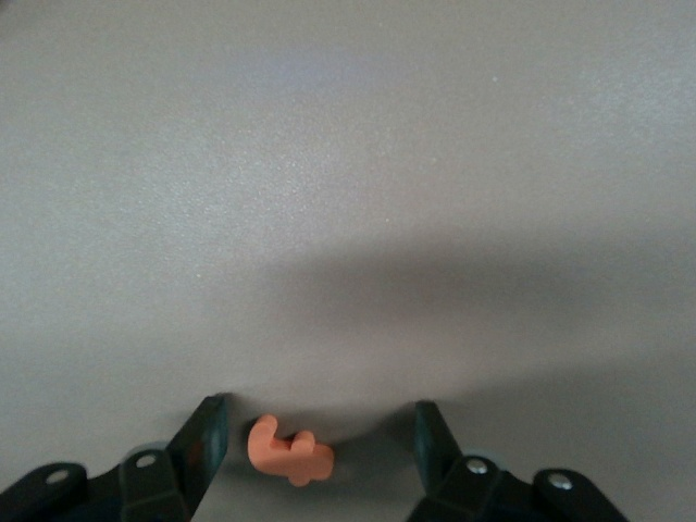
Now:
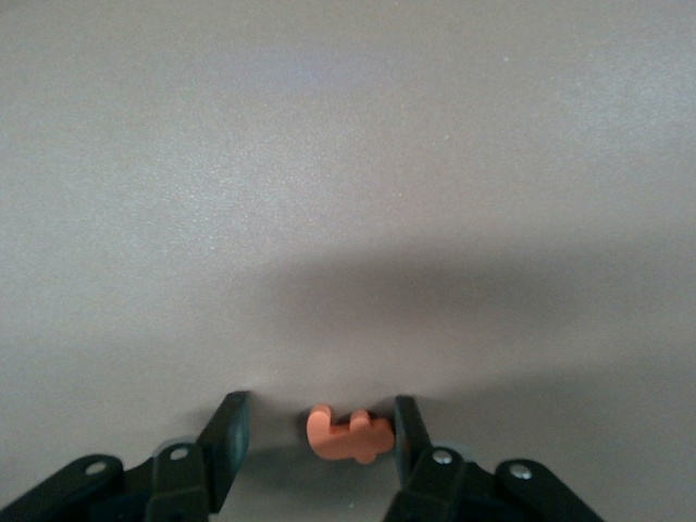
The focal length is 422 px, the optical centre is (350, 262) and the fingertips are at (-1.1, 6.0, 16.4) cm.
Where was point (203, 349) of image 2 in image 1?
[187, 351]
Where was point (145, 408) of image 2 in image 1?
[119, 412]
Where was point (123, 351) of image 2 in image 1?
[106, 353]
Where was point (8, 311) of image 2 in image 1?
out of view
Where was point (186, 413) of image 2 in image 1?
[161, 418]
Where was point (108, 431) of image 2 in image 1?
[77, 437]
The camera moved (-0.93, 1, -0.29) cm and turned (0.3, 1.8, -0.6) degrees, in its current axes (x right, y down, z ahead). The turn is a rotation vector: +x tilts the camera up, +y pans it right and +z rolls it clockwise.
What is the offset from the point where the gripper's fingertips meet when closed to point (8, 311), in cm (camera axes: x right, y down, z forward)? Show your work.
Same point in image 1: out of view, so can't triangulate
Estimated depth ≈ 15.4 cm
Right of the camera ≈ -12.7 cm
Down from the camera ≈ 1.8 cm
Offset = (right, down, depth) − fingertips = (-12.7, 1.8, 15.4) − (-1.1, 6.0, 16.4) = (-11.6, -4.2, -1.0) cm
Between the fingers? no
